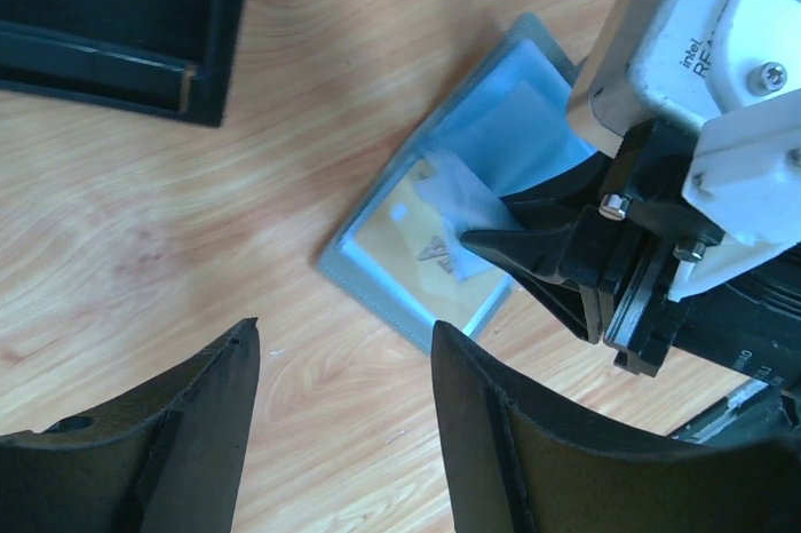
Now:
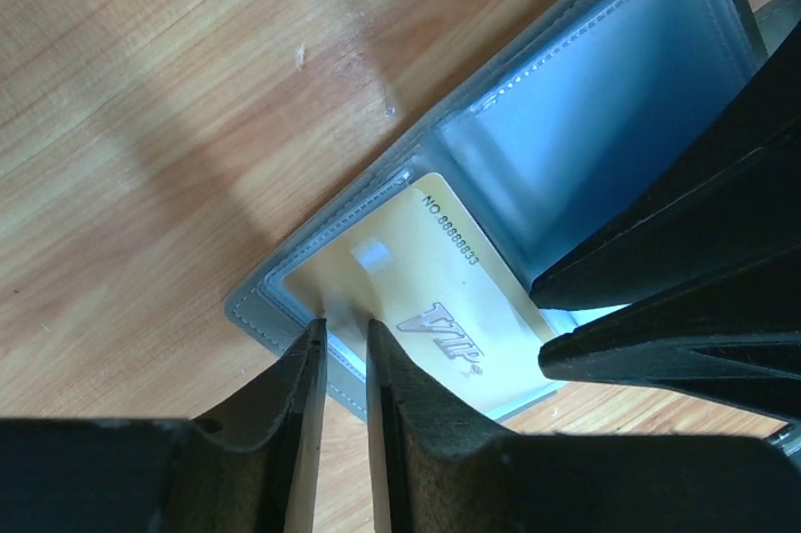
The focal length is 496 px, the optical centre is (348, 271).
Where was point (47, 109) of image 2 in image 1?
[275, 130]
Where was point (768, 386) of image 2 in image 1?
moved
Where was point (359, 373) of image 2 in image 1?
[400, 314]
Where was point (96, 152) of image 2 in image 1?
[291, 155]
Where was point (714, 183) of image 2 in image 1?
moved
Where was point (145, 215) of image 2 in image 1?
[305, 193]
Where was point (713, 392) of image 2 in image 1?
moved
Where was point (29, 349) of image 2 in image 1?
[222, 259]
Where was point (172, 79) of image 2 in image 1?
[335, 126]
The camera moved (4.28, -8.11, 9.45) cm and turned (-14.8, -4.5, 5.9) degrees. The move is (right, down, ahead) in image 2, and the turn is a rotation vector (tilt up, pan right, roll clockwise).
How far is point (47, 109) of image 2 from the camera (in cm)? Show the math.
In image 1: (275, 130)
Lens distortion: small
Corrected for the turn = (275, 130) rotated by (14.8, 4.5, -5.9) degrees = (286, -13)
Parallax in x = 286 - 47 = 239 px
Pixels from centre = 286 - 348 = -62 px
Depth = (focal length * move right - pixels from centre * move ahead) / parallax = (496 * 4.28 - (-62) * 9.45) / 239 = (2122.88 - (-585.9)) / 239 = 2708.78 / 239 = 11.3 cm
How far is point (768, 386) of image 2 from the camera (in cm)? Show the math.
In image 1: it moved, so can't triangulate
Depth: about 11.2 cm
